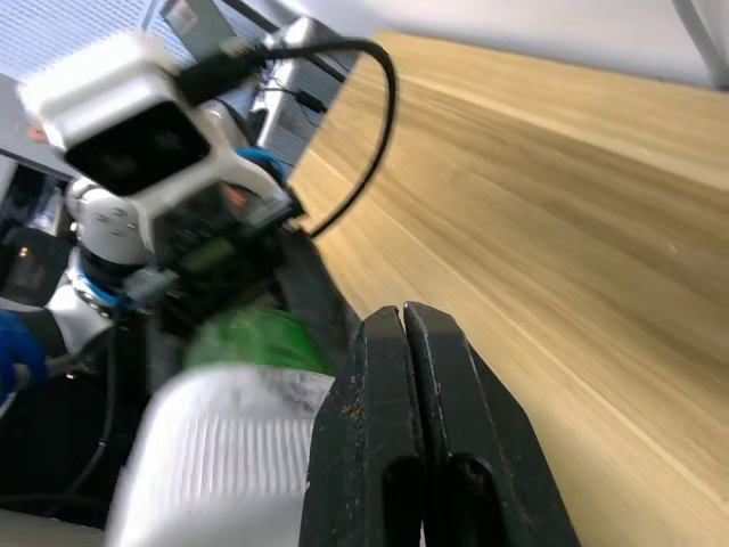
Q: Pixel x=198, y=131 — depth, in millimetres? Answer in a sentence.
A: From the viewpoint of this photo, pixel x=198, y=131 is 150mm away.
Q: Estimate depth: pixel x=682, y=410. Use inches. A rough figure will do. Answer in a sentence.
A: The distance from the camera to pixel x=682, y=410 is 10in.
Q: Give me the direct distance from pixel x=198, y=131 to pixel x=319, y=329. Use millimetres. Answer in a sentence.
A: Measured point to point, pixel x=198, y=131 and pixel x=319, y=329 are 79mm apart.
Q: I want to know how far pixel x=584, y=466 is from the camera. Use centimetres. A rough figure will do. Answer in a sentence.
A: Seen from the camera, pixel x=584, y=466 lies at a depth of 27cm.
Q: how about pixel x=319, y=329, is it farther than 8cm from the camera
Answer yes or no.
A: Yes.
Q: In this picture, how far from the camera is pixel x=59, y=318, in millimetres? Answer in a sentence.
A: From the viewpoint of this photo, pixel x=59, y=318 is 319mm away.
